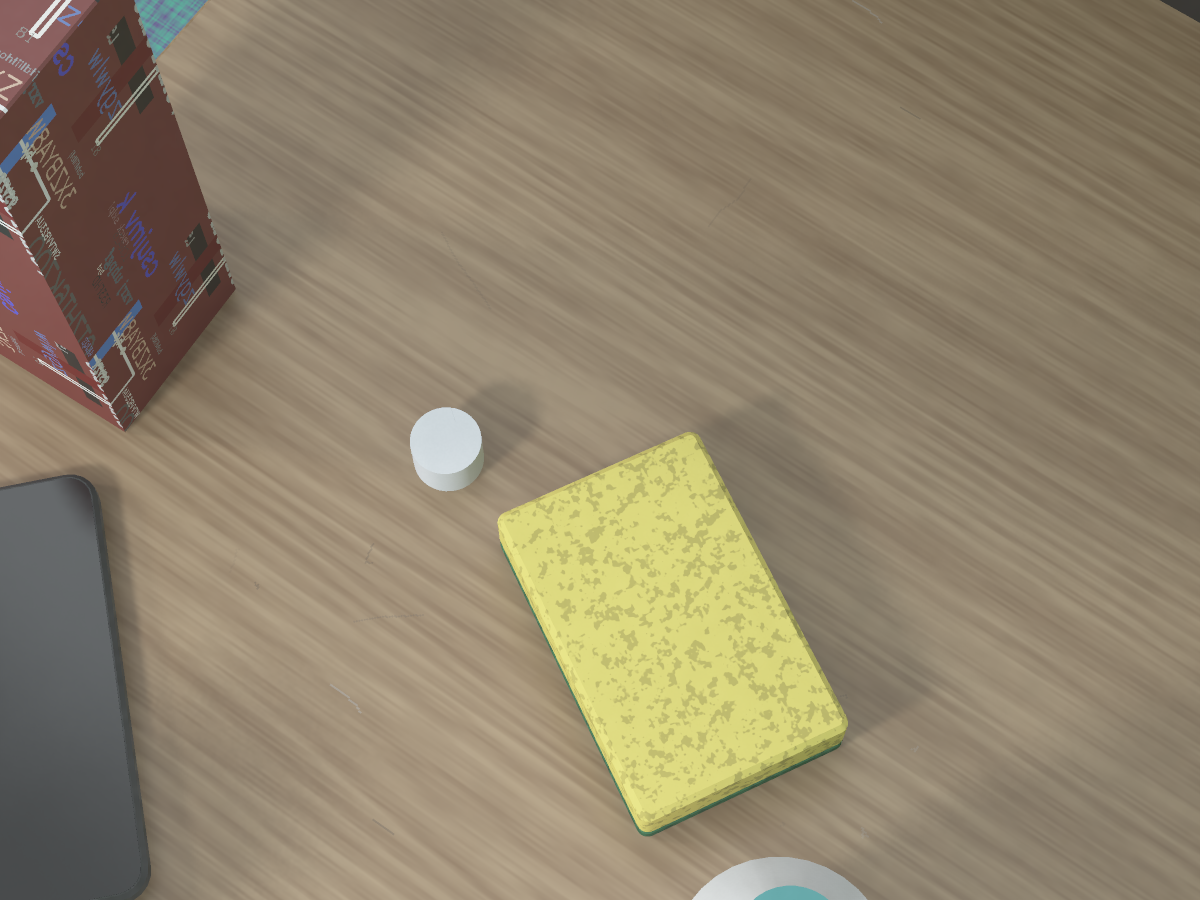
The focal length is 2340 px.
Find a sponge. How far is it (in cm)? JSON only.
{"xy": [671, 633], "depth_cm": 75.4}
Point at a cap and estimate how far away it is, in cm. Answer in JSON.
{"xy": [447, 449], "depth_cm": 78.7}
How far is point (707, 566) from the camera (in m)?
0.762
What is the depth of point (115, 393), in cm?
78.3
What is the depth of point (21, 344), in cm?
78.6
